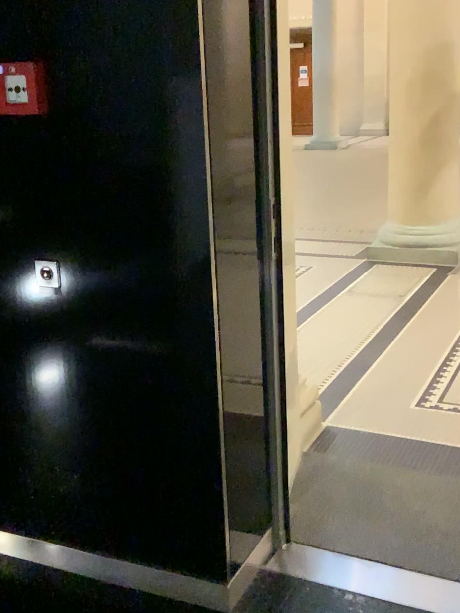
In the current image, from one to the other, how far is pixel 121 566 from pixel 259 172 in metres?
1.25

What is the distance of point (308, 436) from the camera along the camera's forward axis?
3305 mm

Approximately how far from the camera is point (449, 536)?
8.43 ft

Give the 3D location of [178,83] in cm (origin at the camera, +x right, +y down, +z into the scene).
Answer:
(-13, -54, 189)

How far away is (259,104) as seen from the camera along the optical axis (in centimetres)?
216

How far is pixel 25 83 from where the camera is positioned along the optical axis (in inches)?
80.6

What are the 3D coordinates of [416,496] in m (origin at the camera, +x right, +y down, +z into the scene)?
(0.66, 0.67, 2.83)

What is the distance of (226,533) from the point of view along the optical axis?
2349mm

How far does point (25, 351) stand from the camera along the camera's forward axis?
92.3 inches

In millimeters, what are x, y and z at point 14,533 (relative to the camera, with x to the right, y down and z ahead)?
(-699, 734, 2609)

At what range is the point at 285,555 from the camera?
8.19 feet

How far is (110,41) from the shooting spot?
194 cm

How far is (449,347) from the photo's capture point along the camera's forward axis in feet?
14.1
